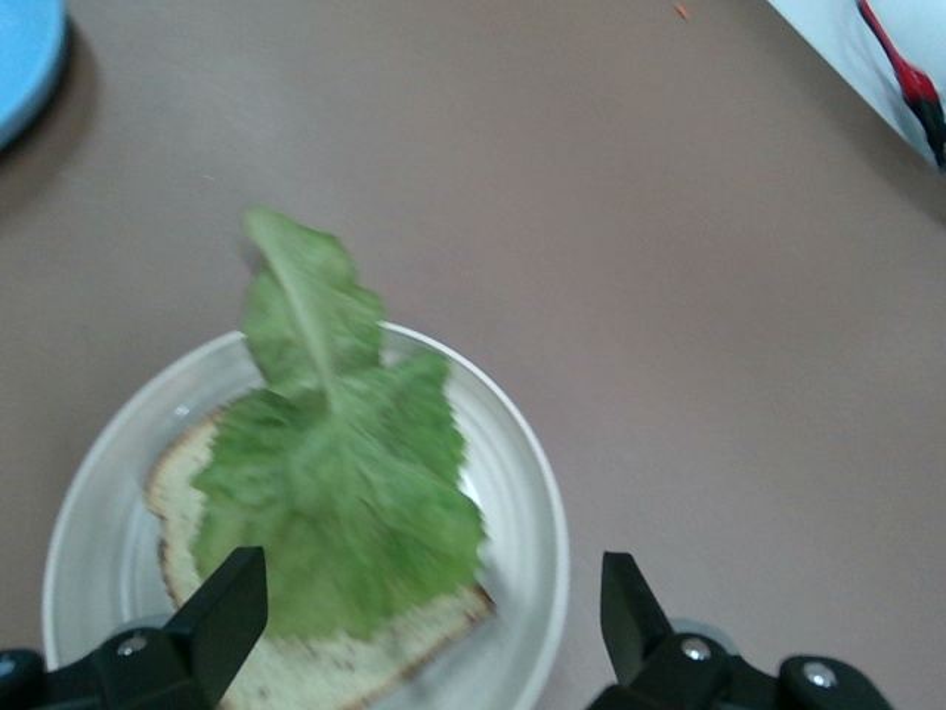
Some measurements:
> Please report the left/right offset of the lettuce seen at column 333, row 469 from the gripper.
A: right: 4.5 cm
B: left: 4.5 cm
B: left: 4.5 cm
> What's the sideways correction so the jaws line up with the plate seen at column 104, row 583?
A: left: 13.5 cm
B: right: 13.5 cm
A: left: 13.5 cm
> Looking at the image, is the bread slice situated on the gripper's left or right?
A: right
B: left
B: left
> How much does the wrist need to advance for the fingertips to be even with the bread slice?
A: 2.5 cm
B: 9.6 cm
C: 4.9 cm
D: 19.0 cm
C: 4.9 cm
